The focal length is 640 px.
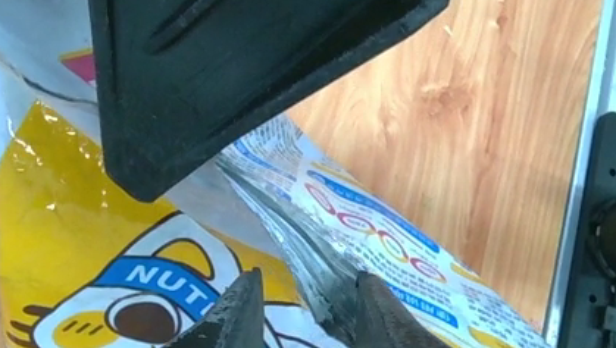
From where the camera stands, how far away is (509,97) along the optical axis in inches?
19.22

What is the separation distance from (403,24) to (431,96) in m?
0.378

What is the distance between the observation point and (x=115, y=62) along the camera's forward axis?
0.123 metres

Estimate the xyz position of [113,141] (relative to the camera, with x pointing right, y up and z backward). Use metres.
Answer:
(-0.040, 0.007, -0.133)

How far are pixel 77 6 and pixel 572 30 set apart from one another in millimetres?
439

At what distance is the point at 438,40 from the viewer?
0.483 metres

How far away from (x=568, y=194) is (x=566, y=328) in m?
0.102

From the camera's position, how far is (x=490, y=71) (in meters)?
0.489

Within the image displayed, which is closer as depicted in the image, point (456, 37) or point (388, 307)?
point (388, 307)

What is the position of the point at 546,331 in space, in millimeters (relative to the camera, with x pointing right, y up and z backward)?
(173, -115, -454)

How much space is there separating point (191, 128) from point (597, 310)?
42.0 centimetres

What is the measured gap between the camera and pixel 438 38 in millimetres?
483

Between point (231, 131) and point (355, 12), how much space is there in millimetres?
35

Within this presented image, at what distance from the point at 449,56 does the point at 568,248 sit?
170 millimetres

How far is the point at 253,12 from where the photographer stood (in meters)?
0.114

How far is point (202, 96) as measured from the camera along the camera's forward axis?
0.125 m

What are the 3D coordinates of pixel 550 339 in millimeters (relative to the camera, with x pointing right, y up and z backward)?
(177, -121, -454)

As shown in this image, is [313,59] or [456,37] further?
[456,37]

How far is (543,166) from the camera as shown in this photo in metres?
0.483

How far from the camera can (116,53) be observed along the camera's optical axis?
4.80 inches
